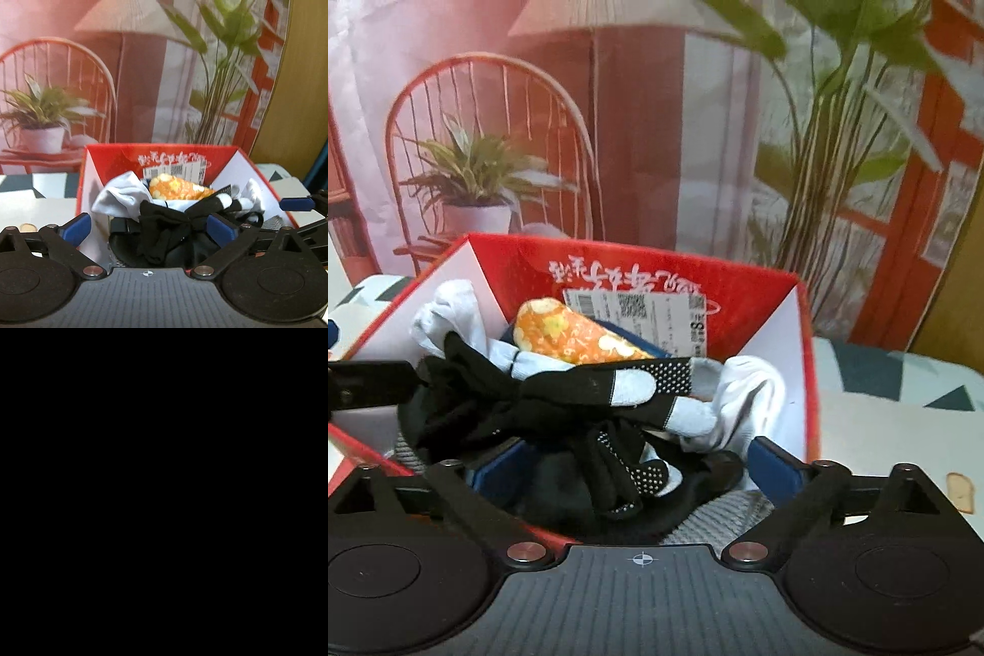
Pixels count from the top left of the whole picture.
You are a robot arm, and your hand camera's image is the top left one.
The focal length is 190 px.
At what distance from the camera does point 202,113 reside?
55.5cm

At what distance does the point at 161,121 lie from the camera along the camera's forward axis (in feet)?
1.787

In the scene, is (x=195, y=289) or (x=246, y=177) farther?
(x=246, y=177)

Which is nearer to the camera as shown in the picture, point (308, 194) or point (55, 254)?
point (55, 254)

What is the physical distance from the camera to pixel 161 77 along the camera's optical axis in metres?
0.458

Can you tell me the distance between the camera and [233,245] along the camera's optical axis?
0.077m

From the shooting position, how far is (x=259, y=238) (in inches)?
3.26

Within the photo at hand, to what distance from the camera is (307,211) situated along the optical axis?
0.196m

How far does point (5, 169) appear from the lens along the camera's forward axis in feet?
1.575

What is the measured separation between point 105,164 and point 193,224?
18.9cm

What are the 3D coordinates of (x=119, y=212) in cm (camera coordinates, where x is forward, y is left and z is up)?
(23.4, 5.7, -6.3)

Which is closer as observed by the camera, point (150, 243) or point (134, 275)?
point (134, 275)

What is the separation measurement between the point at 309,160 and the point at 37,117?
38.07 inches

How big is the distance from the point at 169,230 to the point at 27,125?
483 mm

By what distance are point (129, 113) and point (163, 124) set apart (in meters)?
0.107

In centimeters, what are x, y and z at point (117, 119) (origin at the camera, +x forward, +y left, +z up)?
(50.6, 13.0, 12.5)

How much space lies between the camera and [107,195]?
0.230 m

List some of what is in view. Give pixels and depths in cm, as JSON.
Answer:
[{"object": "printed backdrop", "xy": [55, 75], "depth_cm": 37.4}, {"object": "red box", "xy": [111, 156], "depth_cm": 32.2}]
